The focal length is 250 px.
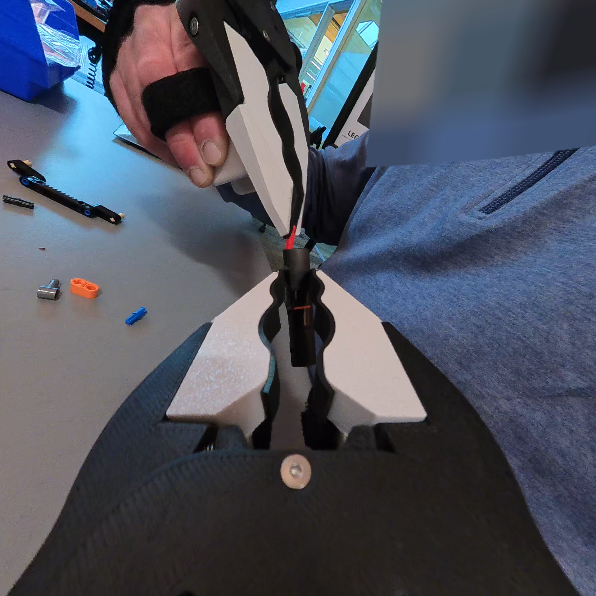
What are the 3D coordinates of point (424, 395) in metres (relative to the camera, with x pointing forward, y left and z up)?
(0.068, -0.034, -0.026)

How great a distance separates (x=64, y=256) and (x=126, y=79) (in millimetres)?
126

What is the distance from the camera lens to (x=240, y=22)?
0.430 ft

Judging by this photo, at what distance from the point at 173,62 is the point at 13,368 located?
17.9 centimetres

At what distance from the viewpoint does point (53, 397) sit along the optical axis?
124 millimetres

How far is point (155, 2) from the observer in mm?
142

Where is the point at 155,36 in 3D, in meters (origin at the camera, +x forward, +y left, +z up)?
(0.133, 0.076, 0.139)

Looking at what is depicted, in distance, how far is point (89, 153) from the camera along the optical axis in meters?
0.302

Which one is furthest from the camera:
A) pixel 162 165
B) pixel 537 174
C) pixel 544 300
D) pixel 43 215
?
pixel 162 165

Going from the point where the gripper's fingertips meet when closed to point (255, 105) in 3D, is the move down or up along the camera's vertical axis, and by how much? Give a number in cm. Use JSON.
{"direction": "up", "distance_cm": 8.1}

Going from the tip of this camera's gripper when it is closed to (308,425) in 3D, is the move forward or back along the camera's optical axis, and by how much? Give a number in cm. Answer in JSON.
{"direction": "forward", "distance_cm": 3.7}

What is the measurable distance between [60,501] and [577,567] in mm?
225

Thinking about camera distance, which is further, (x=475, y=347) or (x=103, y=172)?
(x=103, y=172)

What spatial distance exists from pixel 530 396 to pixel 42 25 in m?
0.670

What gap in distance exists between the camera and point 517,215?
0.551ft

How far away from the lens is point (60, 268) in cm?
17.6

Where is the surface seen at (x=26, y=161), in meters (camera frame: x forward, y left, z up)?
(0.218, 0.236, 0.119)

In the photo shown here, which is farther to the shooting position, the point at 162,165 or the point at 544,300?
the point at 162,165

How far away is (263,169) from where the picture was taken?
129 millimetres

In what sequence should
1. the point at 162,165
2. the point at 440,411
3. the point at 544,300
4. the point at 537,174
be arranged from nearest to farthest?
the point at 440,411, the point at 544,300, the point at 537,174, the point at 162,165

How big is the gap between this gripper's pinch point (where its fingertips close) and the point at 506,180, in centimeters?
17.4

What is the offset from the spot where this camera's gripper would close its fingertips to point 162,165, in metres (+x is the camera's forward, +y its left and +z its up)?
(0.240, 0.213, 0.191)

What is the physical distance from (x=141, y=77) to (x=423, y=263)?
0.221m

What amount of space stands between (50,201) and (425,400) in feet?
1.010

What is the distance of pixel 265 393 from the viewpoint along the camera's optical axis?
0.070 metres

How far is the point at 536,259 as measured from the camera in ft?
0.507

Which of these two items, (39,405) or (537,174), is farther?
(537,174)
